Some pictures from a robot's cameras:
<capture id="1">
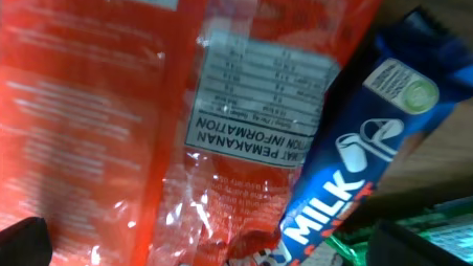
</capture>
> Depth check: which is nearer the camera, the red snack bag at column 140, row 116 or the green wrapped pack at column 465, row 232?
the red snack bag
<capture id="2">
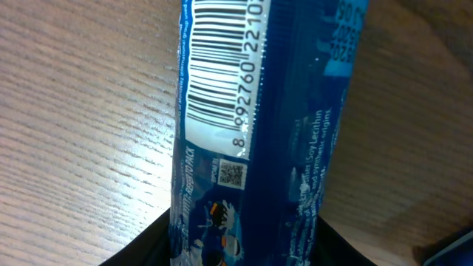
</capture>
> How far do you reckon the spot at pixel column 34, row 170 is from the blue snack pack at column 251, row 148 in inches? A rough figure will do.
~4 inches
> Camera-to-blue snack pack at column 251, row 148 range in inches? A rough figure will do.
~2 inches
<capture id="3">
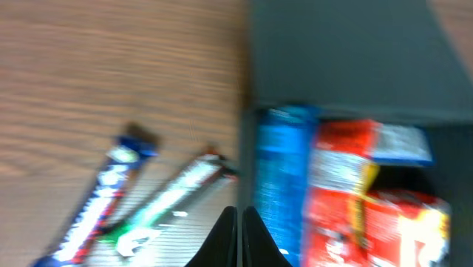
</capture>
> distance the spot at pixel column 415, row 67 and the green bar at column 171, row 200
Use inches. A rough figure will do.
~10 inches
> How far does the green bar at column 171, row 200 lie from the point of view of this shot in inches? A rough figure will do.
~9 inches
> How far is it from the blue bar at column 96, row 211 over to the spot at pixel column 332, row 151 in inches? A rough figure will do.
~8 inches
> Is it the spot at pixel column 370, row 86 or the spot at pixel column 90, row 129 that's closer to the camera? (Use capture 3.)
the spot at pixel column 370, row 86
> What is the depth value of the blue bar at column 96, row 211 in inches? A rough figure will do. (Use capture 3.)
~8 inches
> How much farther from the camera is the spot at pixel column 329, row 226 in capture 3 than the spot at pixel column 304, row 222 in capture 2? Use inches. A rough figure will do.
5 inches
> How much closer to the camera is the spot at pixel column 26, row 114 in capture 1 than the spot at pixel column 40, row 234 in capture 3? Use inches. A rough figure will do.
5 inches
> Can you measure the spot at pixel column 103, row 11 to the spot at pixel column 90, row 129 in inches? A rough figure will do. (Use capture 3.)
~4 inches
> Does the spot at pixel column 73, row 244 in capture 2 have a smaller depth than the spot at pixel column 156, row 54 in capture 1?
no
